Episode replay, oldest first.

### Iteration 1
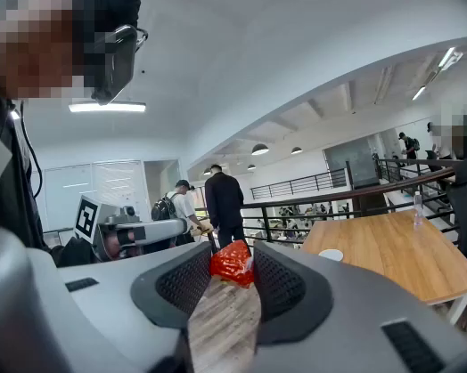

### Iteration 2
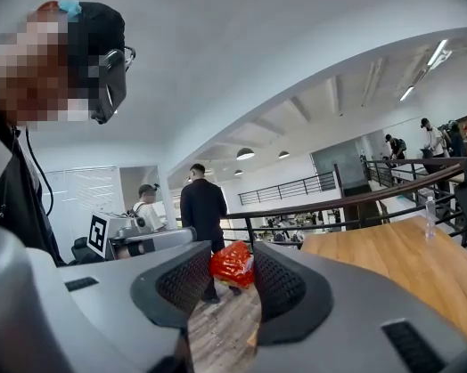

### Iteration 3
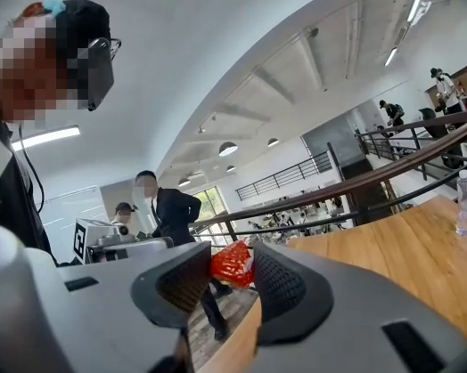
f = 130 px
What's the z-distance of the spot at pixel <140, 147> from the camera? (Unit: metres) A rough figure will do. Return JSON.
{"value_m": 2.3}
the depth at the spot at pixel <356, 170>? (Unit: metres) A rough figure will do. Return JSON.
{"value_m": 3.6}
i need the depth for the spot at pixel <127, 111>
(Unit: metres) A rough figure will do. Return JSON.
{"value_m": 1.8}
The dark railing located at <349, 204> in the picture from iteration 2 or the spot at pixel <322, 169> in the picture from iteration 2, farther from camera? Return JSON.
{"value": "spot at pixel <322, 169> in the picture from iteration 2"}
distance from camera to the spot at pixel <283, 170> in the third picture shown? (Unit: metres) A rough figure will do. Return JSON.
{"value_m": 5.2}
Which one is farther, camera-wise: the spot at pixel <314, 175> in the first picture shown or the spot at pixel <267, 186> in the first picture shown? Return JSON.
{"value": "spot at pixel <267, 186> in the first picture shown"}
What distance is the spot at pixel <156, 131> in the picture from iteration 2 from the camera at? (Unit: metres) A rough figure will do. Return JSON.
{"value_m": 2.4}
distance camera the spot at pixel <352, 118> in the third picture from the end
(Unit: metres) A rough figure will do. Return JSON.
{"value_m": 3.4}
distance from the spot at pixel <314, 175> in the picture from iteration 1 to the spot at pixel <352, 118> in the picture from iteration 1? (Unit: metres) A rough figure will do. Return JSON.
{"value_m": 2.6}
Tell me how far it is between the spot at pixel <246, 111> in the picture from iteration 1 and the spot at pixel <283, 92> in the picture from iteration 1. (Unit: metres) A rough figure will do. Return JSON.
{"value_m": 0.5}
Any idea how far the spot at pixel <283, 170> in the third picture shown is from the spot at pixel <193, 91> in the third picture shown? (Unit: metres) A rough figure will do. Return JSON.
{"value_m": 4.8}
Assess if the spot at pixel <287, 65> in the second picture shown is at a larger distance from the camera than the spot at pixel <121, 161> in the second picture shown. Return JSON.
{"value": false}
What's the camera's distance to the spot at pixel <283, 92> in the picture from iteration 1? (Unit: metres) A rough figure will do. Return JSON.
{"value_m": 1.1}
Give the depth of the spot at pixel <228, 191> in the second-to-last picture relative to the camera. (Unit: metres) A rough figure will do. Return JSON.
{"value_m": 7.1}
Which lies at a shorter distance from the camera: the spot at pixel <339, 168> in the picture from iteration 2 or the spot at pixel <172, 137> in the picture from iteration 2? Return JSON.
{"value": "spot at pixel <172, 137> in the picture from iteration 2"}
